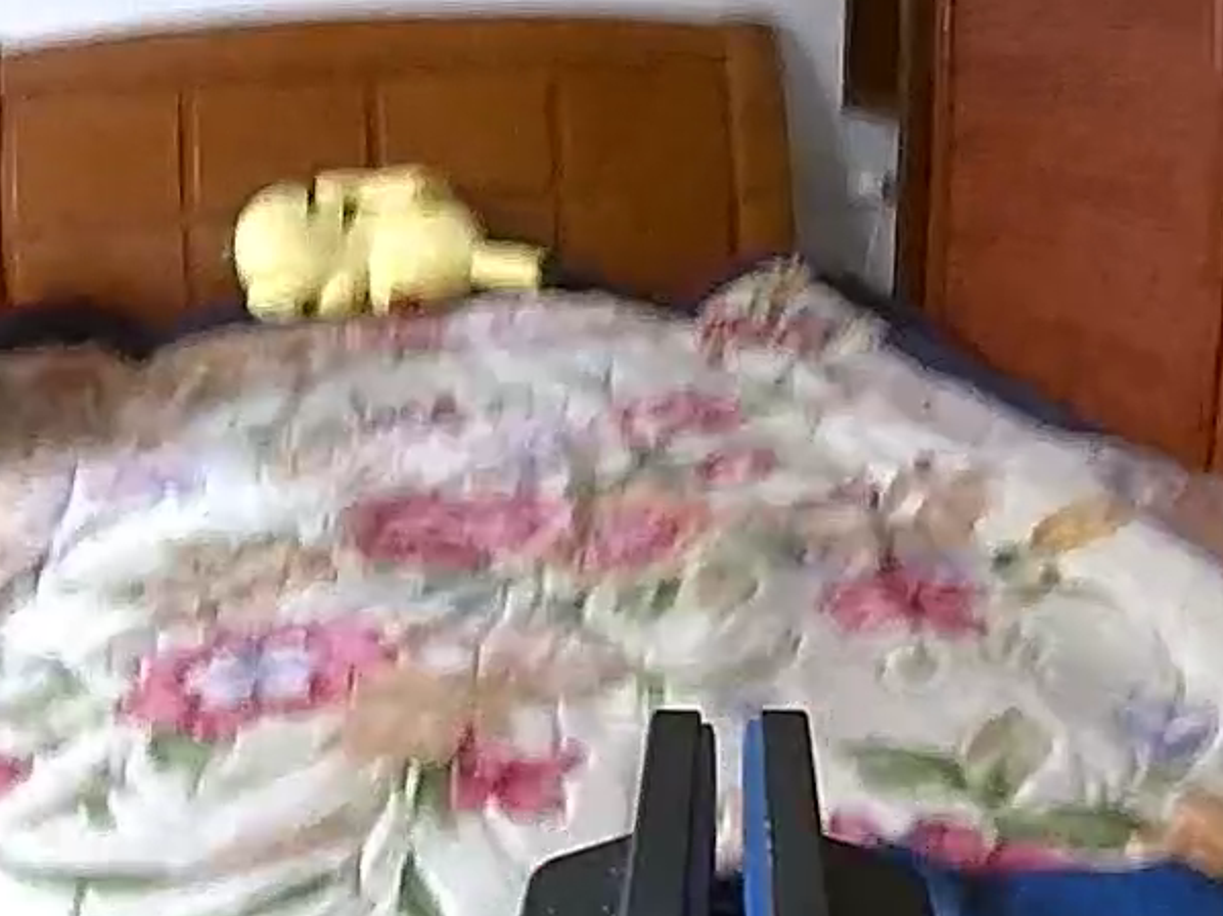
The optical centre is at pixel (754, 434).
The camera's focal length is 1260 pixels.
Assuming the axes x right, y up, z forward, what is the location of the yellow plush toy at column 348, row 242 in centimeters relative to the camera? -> (-54.9, 28.5, 174.4)
